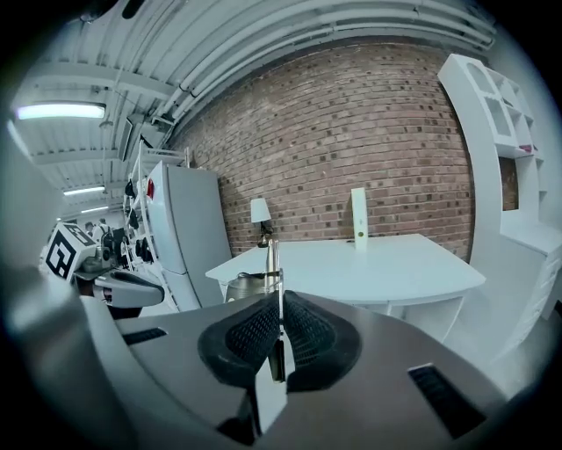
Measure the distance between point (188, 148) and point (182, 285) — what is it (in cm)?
163.2

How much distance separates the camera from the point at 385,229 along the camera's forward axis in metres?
0.759

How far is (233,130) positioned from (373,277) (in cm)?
157.6

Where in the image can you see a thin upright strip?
(272,262)

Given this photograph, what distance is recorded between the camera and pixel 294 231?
1041mm

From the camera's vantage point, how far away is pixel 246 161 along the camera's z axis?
111.5 centimetres

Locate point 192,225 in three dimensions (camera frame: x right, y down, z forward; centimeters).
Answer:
(-73.1, 0.7, 95.8)

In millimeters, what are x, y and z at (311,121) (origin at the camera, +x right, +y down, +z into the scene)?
(212, -762, 827)

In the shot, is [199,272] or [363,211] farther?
[199,272]

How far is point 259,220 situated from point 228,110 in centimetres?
126.7

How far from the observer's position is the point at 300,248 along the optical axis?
87.7 cm

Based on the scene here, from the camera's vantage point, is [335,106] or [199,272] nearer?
[335,106]

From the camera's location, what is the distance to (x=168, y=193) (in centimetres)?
77.6

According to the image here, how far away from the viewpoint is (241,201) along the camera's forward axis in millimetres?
1217

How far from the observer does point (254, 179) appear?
1114 mm

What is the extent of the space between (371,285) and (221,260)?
1215 mm

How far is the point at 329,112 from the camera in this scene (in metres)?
0.759

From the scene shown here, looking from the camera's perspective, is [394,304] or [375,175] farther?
[375,175]
